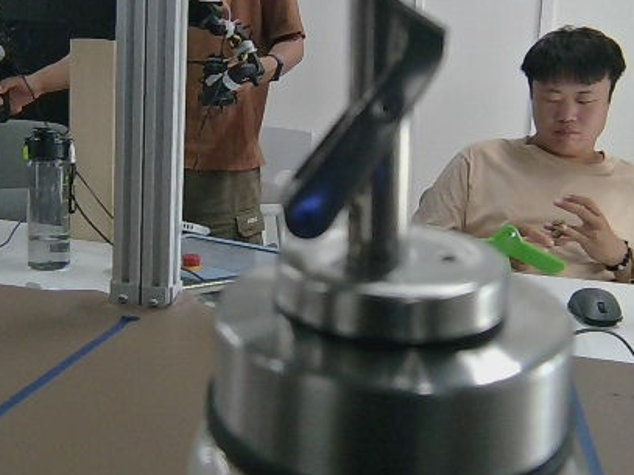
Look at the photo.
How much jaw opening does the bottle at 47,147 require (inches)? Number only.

2.6

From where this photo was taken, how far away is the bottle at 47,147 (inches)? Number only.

46.8

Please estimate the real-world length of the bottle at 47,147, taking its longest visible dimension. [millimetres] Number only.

239

